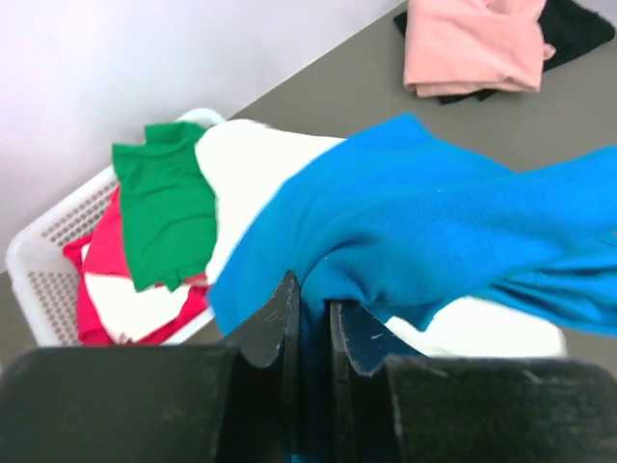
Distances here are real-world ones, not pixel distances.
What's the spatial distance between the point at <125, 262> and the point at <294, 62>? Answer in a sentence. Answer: Measured in 3D, the distance from the point at <125, 262> to the point at <294, 62> is 42.8 centimeters.
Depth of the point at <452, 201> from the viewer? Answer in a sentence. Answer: Relative to the camera, the point at <452, 201> sits at a depth of 12.1 centimeters.
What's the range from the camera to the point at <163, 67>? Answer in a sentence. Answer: The camera's distance to the point at <163, 67> comes out to 50.3 centimeters.
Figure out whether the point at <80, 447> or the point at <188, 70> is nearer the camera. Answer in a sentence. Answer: Out of the point at <188, 70> and the point at <80, 447>, closest to the camera is the point at <80, 447>.
